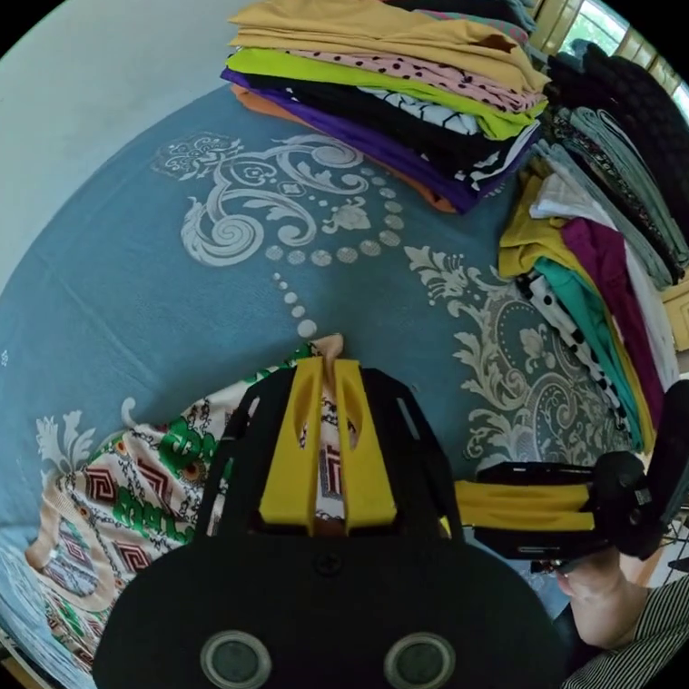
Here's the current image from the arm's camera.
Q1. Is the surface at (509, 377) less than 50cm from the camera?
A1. Yes

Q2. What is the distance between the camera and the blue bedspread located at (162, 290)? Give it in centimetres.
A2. 24.5cm

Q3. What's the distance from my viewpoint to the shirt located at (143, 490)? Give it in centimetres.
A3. 18.8cm

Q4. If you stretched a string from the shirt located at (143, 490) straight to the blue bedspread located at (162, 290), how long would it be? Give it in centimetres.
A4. 22.6cm

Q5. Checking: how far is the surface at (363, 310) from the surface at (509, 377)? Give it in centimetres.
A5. 19.5cm

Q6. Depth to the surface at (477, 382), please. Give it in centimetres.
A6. 26.5cm

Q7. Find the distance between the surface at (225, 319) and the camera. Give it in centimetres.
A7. 24.8cm

